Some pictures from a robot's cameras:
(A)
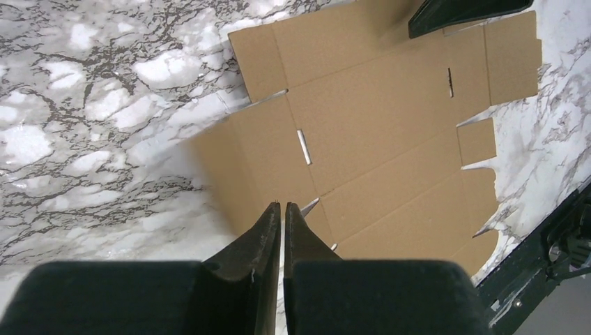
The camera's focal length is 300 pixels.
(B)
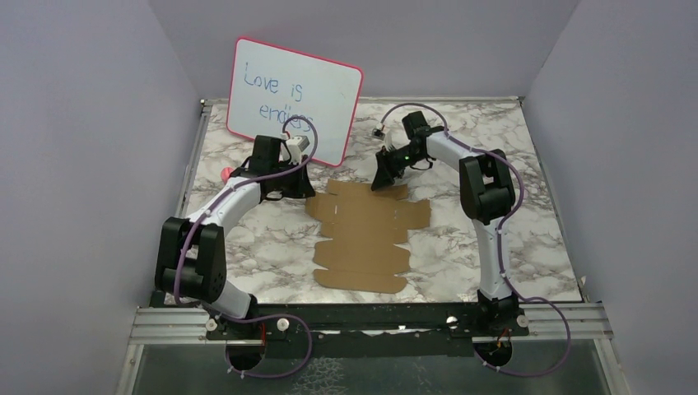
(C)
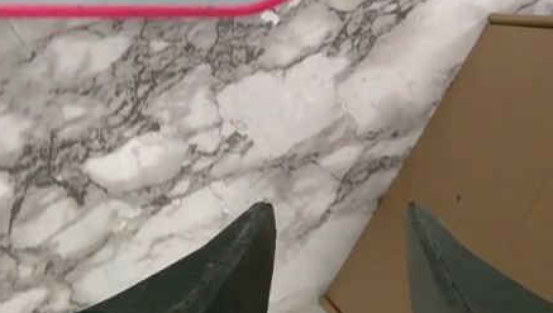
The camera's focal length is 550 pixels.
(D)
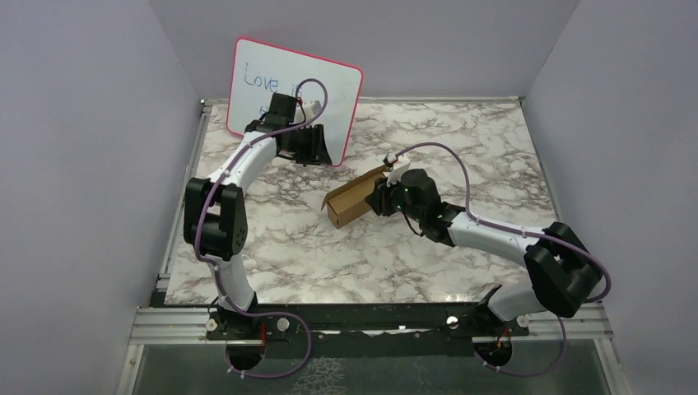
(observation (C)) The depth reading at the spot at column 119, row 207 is 245 mm.
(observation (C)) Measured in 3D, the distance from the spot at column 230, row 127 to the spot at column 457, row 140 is 110 mm.
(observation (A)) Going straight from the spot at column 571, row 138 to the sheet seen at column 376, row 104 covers 366 mm.
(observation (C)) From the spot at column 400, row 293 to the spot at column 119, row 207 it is 129 mm.
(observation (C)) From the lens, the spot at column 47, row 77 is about 223 mm away.
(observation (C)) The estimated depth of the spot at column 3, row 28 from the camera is 214 mm.
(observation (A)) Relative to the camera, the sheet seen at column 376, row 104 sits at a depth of 269 mm.
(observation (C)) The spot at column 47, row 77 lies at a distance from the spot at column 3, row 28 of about 22 mm.
